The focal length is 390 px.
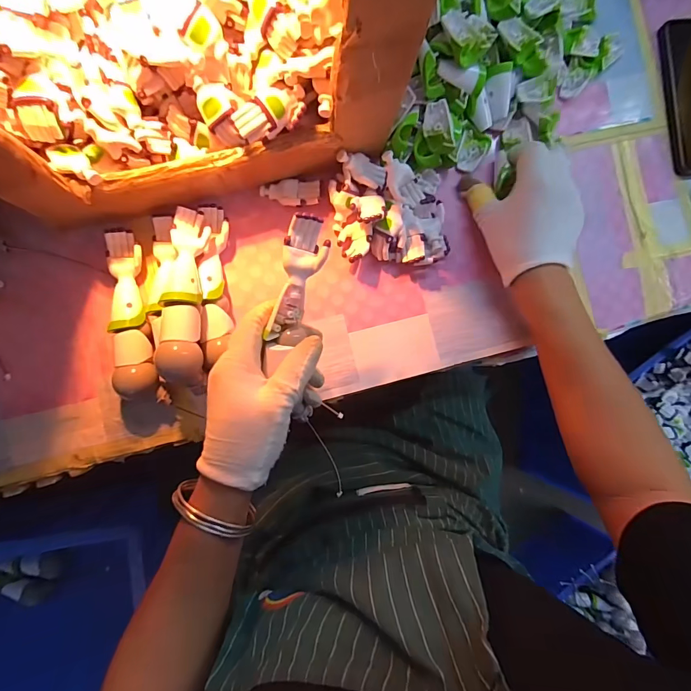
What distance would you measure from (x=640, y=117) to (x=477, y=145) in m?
0.200

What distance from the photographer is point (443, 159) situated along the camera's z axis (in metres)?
0.381

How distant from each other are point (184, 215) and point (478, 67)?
290mm

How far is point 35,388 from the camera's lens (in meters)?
0.353

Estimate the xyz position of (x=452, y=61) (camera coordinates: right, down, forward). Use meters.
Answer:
(0.093, -0.246, 0.341)

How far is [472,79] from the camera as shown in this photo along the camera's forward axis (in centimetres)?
35.0

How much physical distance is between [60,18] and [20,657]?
908 mm

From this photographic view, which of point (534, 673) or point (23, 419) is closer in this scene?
point (23, 419)

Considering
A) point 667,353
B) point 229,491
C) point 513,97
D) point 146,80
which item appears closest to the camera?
point 229,491

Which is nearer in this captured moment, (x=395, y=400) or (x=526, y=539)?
(x=395, y=400)

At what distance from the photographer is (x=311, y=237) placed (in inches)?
11.34

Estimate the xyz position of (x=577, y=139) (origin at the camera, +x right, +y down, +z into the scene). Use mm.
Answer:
(243, -217, 413)

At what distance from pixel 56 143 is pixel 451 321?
1.184 feet

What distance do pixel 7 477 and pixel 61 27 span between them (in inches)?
14.64

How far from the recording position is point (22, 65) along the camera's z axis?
27.5 centimetres

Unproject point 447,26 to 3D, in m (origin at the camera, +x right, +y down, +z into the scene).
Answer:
(0.085, -0.265, 0.326)

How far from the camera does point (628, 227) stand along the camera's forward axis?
0.414 metres

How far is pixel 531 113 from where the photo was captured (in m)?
0.389

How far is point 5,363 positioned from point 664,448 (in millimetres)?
577

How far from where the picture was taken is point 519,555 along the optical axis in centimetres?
115.7

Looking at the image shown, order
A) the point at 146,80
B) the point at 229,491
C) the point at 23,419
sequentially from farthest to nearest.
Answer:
the point at 23,419 > the point at 146,80 > the point at 229,491

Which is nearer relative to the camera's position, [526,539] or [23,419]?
[23,419]

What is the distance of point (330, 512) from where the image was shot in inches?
16.40
